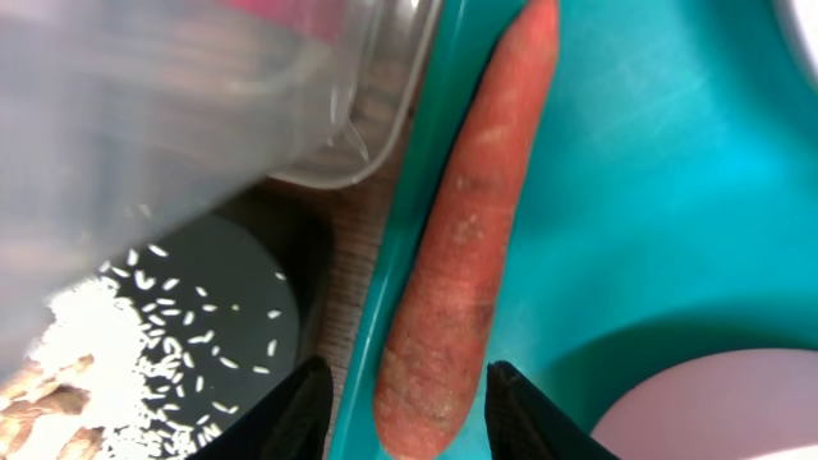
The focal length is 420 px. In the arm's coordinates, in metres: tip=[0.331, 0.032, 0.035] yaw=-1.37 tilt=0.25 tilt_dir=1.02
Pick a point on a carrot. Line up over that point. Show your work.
Carrot: pixel (441, 325)
Going straight down, the gripper lands at: (416, 345)
Offset right in the picture ≈ 0.006 m
Offset up in the picture ≈ 0.007 m
Picture right, in the arm's axes = (cos(yaw), sin(yaw)) = (cos(-1.37), sin(-1.37)) = (0.199, -0.980)
Picture up, in the arm's axes = (-sin(yaw), cos(yaw)) = (0.980, 0.199)
Move = offset right × picture right + offset up × picture up = 0.006 × (0.199, -0.980) + 0.007 × (0.980, 0.199) = (0.008, -0.004) m
New position = tip + move = (0.331, 0.032) + (0.008, -0.004) = (0.339, 0.028) m
Length of the move = √(0.008² + (-0.004)²) = 0.009 m
Lined up before moving (within 0.02 m)? 0.009 < 0.02, so yes
